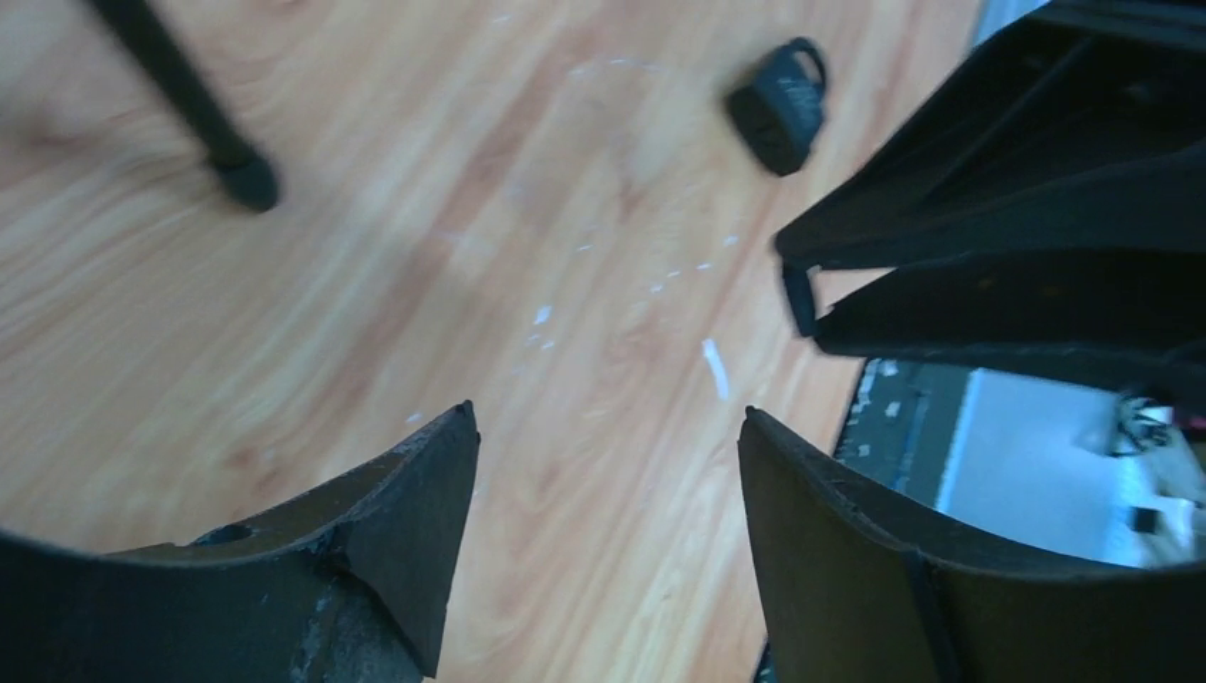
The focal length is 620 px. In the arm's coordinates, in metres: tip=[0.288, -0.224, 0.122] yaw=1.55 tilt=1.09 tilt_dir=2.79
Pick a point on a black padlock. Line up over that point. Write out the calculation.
Black padlock: at (777, 110)
Spot straight below the gripper: (456, 413)
Gap right in the picture ≈ 0.158 m
Gap up in the picture ≈ 0.160 m
Picture right, in the arm's axes = (cos(yaw), sin(yaw)) = (cos(1.55), sin(1.55)) = (0.021, 1.000)
Picture up, in the arm's axes = (-sin(yaw), cos(yaw)) = (-1.000, 0.021)
Move = gap right × picture right + gap up × picture up = 0.158 × (0.021, 1.000) + 0.160 × (-1.000, 0.021) = (-0.157, 0.161) m
New position = tip + move = (0.288, -0.224) + (-0.157, 0.161) = (0.131, -0.063) m
Distance to move = √((-0.157)² + 0.161²) = 0.225 m
Already lined up (within 0.02 m)? 0.225 ≥ 0.02, so no
